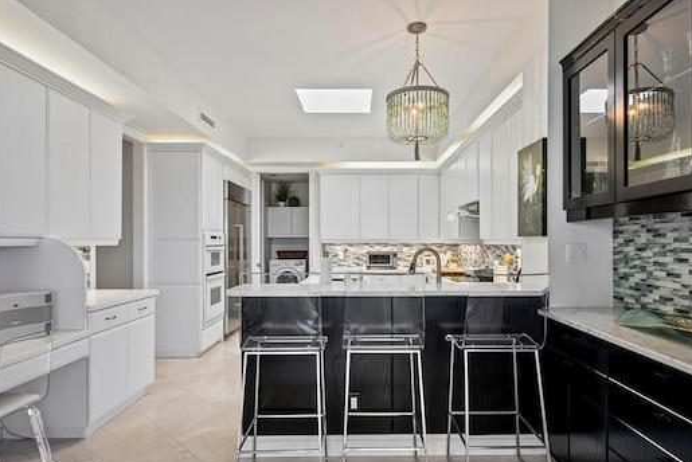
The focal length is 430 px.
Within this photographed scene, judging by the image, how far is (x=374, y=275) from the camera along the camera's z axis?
3154mm

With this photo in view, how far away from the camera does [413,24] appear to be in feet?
10.3

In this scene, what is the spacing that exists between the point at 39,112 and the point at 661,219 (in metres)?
3.79

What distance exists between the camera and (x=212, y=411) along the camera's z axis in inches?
136

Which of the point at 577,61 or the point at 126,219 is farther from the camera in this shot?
the point at 126,219

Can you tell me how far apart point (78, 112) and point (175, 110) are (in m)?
0.96

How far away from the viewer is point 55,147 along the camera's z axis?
3054 millimetres

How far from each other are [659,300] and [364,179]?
4.66 metres

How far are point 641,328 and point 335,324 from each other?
5.41ft

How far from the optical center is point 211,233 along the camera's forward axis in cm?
533

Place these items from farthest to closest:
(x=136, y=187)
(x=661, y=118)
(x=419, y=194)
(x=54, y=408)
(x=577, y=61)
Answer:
(x=419, y=194) > (x=136, y=187) > (x=54, y=408) > (x=577, y=61) > (x=661, y=118)

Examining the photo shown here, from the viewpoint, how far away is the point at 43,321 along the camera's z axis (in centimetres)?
282

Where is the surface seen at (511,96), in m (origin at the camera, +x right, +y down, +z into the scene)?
(1.29, -1.05, 3.35)

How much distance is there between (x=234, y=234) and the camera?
240 inches

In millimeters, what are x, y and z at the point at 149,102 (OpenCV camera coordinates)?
(-1704, -1115, 3864)

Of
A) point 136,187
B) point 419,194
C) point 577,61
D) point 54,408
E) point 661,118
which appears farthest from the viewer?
point 419,194

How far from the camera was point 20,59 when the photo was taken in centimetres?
270

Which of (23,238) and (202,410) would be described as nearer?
(23,238)

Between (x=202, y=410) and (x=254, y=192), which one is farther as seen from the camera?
(x=254, y=192)

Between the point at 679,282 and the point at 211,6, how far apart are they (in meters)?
3.23

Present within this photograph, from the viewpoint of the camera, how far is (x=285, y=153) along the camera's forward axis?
6.63 meters

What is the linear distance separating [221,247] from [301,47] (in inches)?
115

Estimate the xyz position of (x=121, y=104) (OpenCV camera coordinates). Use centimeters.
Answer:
(-199, -112, 395)
